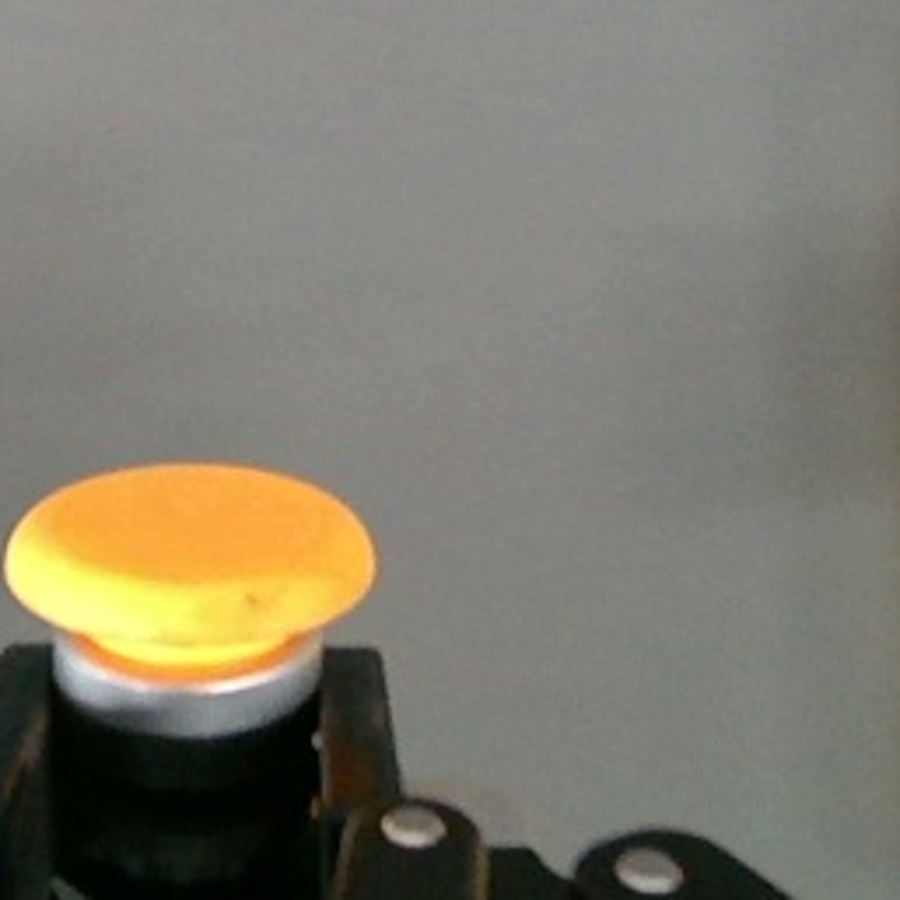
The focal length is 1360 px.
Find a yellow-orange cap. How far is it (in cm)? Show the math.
Location: (190, 569)
Edges: (8, 570), (372, 570)
Size in the image = 372 - 8 = 364 px
Actual size ≈ 3.8 cm
Depth = focal length × actual size / size in the image = 1360 × 3.8 / 364 = 14.2 cm
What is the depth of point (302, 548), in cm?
14.3
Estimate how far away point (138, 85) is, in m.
0.369
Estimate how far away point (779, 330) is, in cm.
38.5
